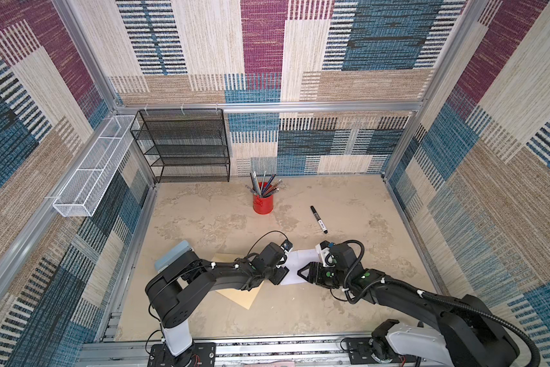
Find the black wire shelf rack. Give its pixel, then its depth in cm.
(178, 145), 110.5 cm
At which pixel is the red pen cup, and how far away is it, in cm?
(262, 204), 103.6 cm
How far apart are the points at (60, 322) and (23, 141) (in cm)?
49.9
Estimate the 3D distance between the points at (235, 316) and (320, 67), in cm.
90.6
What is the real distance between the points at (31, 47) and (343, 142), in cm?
108.4
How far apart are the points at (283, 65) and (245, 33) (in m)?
0.16
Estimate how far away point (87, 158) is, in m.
0.75
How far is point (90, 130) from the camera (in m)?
0.82
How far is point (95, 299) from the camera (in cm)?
83.0
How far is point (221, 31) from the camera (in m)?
0.76
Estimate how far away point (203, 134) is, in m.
1.08
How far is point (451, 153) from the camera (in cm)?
84.1
